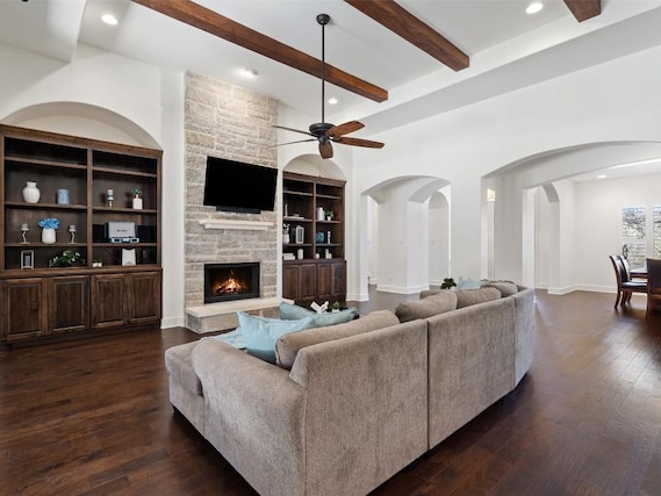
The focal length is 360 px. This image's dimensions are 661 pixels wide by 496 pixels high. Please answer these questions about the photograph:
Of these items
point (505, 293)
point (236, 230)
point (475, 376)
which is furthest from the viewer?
point (236, 230)

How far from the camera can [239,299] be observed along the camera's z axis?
19.8 feet

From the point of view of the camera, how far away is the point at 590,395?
300 cm

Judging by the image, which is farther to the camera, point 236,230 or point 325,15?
point 236,230

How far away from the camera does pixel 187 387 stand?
231 centimetres

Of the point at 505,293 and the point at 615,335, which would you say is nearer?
the point at 505,293

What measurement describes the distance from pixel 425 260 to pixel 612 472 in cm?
772

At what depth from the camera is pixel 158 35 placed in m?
4.31

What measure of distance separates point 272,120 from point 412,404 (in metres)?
5.41

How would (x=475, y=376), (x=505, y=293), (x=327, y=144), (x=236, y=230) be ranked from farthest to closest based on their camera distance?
(x=236, y=230) → (x=327, y=144) → (x=505, y=293) → (x=475, y=376)

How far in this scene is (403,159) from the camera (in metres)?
6.91

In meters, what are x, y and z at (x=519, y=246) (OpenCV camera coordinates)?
(3.62, -0.02, 6.99)

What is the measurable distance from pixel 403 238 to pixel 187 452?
7428 millimetres

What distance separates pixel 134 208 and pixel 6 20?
239 cm

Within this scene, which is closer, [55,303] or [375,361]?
[375,361]

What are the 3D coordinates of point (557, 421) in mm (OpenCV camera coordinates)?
(1601, 1225, 2584)

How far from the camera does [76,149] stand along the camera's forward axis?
4.92m

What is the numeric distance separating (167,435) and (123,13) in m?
4.20

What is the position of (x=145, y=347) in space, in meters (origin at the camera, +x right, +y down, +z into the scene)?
(-2.20, 1.19, 4.31)

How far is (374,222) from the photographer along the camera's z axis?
11356mm

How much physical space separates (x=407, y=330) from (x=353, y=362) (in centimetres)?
43

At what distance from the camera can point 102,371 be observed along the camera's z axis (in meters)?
3.53

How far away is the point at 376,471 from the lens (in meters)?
1.82
